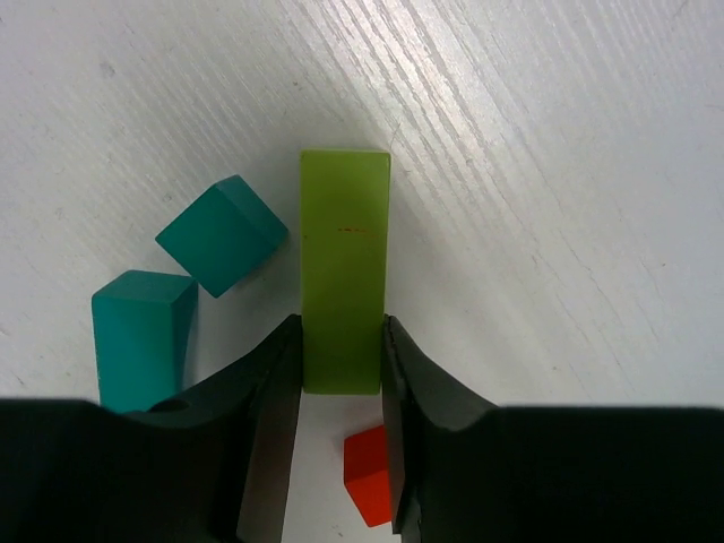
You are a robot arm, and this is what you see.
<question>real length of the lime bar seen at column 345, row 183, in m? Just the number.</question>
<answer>0.075</answer>
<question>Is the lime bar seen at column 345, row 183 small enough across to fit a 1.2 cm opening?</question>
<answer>No</answer>
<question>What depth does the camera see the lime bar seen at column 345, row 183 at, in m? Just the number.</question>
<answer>0.124</answer>
